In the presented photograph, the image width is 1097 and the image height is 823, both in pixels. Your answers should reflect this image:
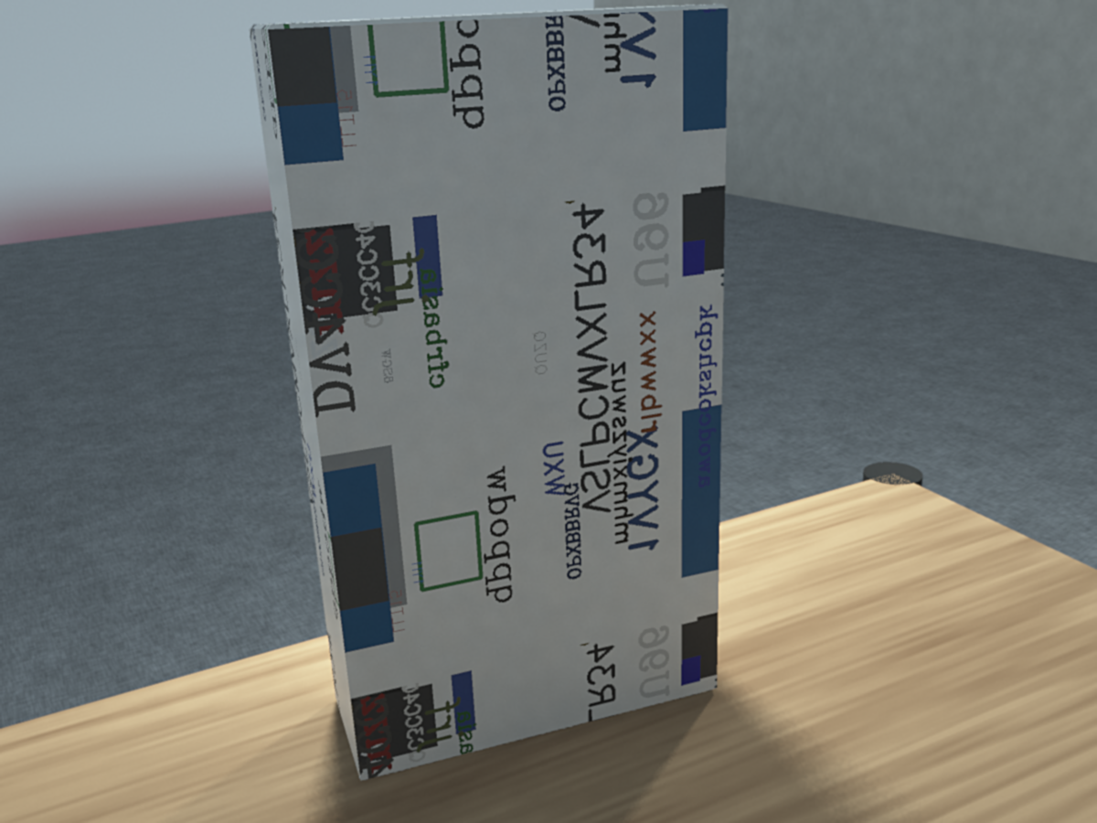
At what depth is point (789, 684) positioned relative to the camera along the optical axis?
0.914 ft

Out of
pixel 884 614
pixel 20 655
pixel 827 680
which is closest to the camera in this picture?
pixel 827 680

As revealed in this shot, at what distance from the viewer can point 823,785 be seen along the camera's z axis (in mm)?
243

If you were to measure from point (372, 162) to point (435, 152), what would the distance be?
0.49 inches

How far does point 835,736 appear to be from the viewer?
258 mm

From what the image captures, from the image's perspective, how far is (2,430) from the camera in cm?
215.5

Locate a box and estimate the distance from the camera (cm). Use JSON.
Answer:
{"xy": [505, 360], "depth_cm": 22.8}

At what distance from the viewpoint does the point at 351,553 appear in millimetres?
230

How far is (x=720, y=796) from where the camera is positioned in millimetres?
241

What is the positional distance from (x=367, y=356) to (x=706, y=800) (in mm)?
122

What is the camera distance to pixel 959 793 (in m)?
0.238

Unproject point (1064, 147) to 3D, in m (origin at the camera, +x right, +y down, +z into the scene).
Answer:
(1.470, -0.751, 3.090)

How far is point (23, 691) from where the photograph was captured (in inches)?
51.28

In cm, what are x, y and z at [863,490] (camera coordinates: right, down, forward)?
(11.2, 2.8, 38.5)

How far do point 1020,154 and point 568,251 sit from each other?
338.0 centimetres

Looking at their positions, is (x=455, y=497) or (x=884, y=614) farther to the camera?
(x=884, y=614)

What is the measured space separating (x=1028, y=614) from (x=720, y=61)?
0.598 feet

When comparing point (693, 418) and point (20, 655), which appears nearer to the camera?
point (693, 418)
